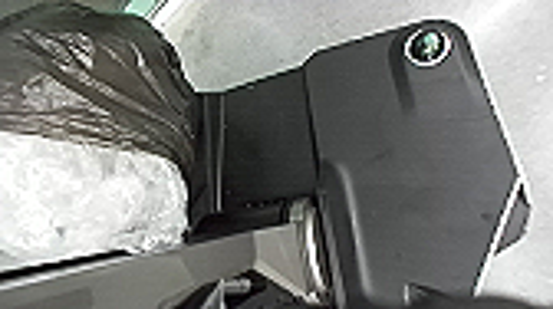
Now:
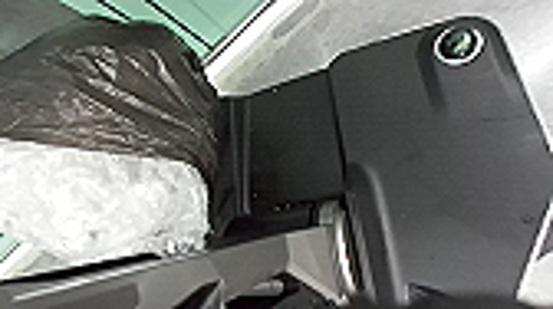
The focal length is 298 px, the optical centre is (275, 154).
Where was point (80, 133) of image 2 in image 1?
[51, 122]
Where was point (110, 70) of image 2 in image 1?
[86, 59]
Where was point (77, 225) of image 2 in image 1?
[44, 219]
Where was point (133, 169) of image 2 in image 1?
[107, 162]
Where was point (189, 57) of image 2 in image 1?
[166, 51]
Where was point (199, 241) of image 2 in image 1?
[176, 238]
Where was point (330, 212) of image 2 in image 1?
[301, 208]
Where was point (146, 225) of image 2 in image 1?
[119, 221]
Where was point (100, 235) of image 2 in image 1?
[68, 231]
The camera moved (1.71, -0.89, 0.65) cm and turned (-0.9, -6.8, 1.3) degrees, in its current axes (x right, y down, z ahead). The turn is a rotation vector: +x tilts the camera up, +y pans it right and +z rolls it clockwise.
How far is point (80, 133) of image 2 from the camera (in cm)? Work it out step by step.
Same point in image 1: (51, 122)
Lens distortion: small
Without the rotation = (51, 122) rotated by (0.9, 6.8, -1.3) degrees = (101, 124)
Parallax in x = 101 - 80 = 21 px
Pixels from centre = 101 - 275 = -174 px
Depth = (focal length * move right - pixels from centre * move ahead) / parallax = (298 * 1.71 - (-174) * 0.65) / 21 = (509.58 - (-113.1)) / 21 = 622.68 / 21 = 29.7 cm
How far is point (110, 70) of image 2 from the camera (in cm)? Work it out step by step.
Same point in image 1: (86, 59)
Lens distortion: small
Without the rotation = (86, 59) rotated by (0.9, 6.8, -1.3) degrees = (130, 64)
Parallax in x = 130 - 110 = 20 px
Pixels from centre = 130 - 275 = -145 px
Depth = (focal length * move right - pixels from centre * move ahead) / parallax = (298 * 1.71 - (-145) * 0.65) / 20 = (509.58 - (-94.25)) / 20 = 603.83 / 20 = 30.2 cm
